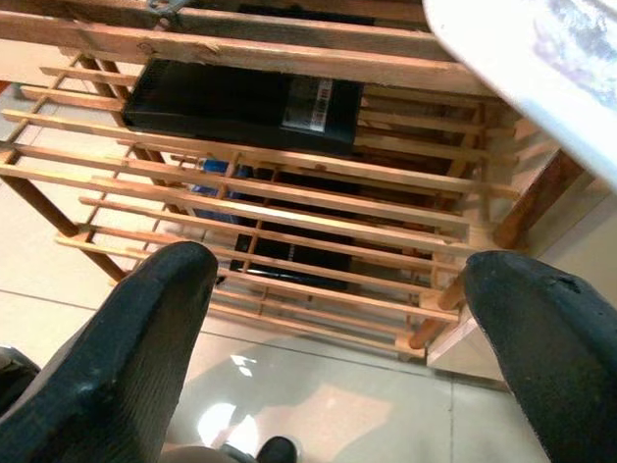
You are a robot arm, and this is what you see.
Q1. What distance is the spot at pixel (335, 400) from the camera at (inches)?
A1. about 28.8in

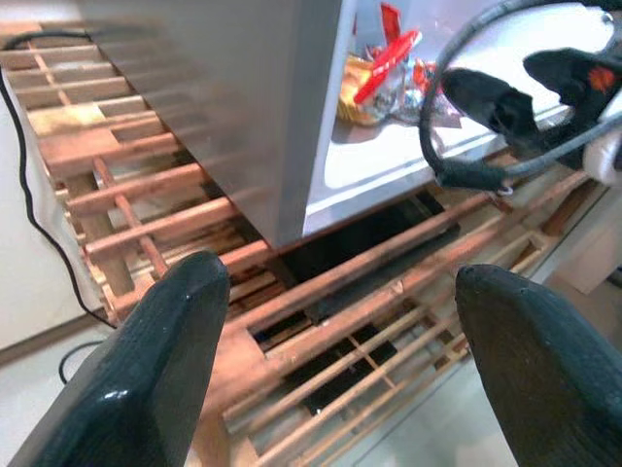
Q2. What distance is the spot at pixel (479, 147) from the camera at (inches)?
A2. about 12.8in

